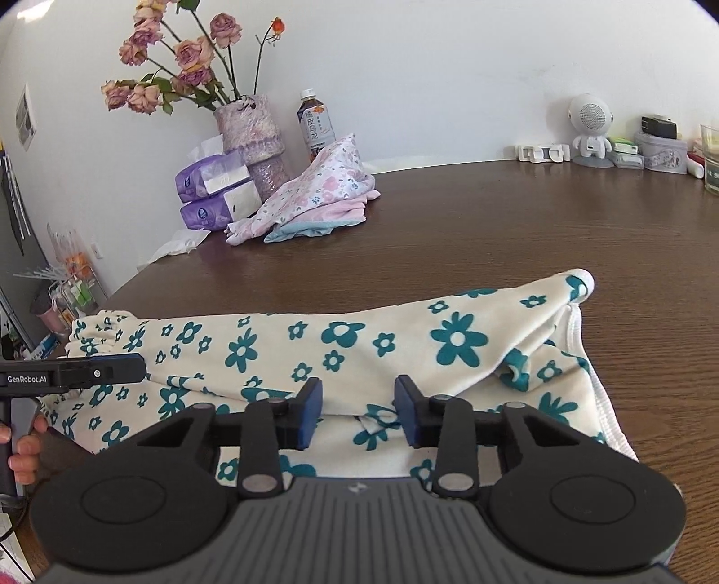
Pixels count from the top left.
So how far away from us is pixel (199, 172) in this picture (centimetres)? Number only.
51.1
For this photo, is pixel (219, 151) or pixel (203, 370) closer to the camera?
pixel (203, 370)
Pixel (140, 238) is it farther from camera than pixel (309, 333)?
yes
